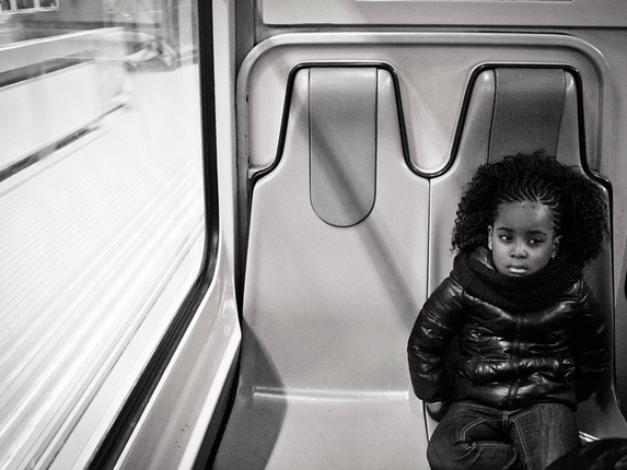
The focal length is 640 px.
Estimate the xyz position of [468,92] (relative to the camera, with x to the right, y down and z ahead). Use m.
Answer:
(0.47, -0.43, 1.94)

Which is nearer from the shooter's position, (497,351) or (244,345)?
(497,351)

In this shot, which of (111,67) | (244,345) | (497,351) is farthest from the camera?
(111,67)

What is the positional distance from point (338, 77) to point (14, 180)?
93.4 inches

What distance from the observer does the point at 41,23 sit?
6.70 feet

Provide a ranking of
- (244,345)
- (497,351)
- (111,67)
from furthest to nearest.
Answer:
(111,67) → (244,345) → (497,351)

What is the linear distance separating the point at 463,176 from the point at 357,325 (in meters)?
0.58

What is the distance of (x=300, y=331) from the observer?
6.81 feet

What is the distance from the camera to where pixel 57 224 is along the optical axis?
10.5ft

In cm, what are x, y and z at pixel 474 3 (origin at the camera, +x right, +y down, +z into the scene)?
(48, -69, 189)

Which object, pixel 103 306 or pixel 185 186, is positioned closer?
pixel 103 306

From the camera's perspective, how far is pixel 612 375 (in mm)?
1936

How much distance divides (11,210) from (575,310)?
9.19 feet

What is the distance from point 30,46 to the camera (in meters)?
2.57

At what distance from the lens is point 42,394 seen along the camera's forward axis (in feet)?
6.22

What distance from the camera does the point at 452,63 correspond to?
77.1 inches

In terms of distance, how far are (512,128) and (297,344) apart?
3.14 feet

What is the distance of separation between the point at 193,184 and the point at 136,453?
2212 mm

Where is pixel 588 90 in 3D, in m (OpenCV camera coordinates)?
(0.84, -0.44, 1.95)

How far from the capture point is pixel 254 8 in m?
1.97

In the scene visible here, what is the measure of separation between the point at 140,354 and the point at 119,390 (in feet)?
0.63

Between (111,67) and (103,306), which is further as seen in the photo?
(111,67)

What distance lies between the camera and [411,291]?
203cm
